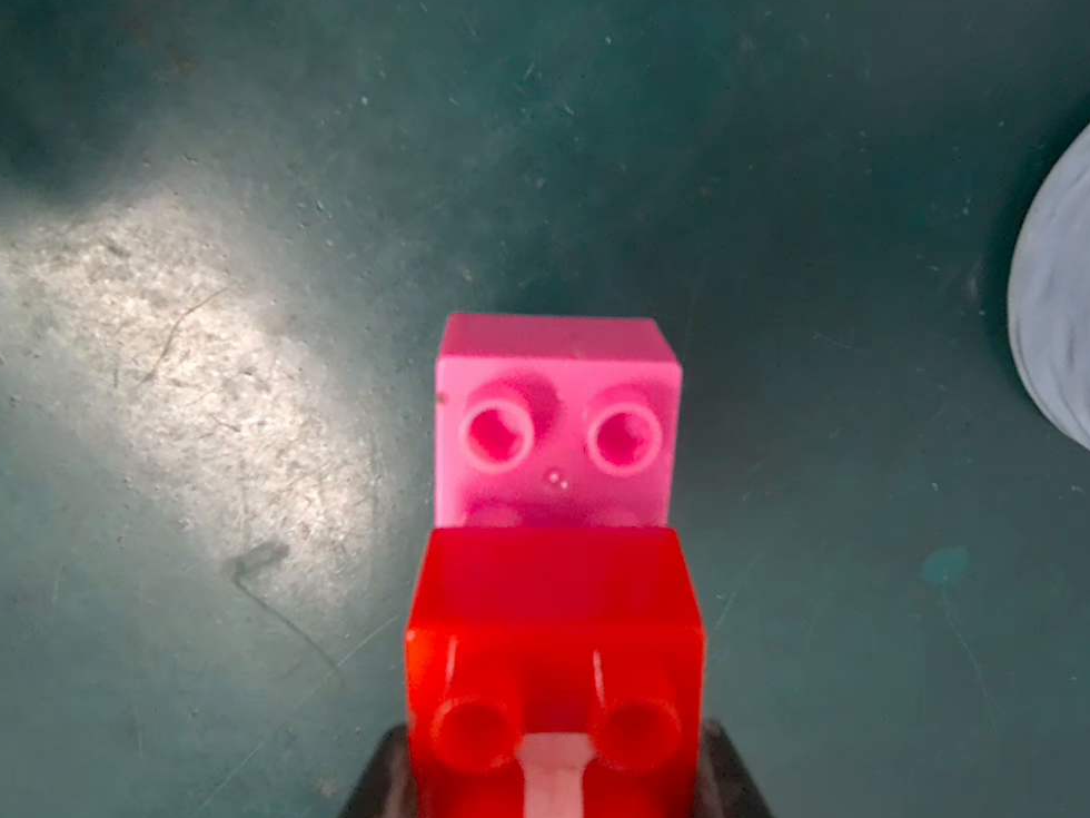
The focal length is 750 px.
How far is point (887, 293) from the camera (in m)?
0.20
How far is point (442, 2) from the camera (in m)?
0.18
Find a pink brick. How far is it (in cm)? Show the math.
Position in the image: (556, 393)
Edge pixels: (436, 419), (676, 424)
Size in the image = sqrt((676 - 436)**2 + (424 - 419)**2) = 240 px
Physical size ~ 3.0 cm
Distance = focal length * physical size / size in the image = 750 * 3.0 / 240 = 9.4 cm
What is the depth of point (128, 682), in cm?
22.4
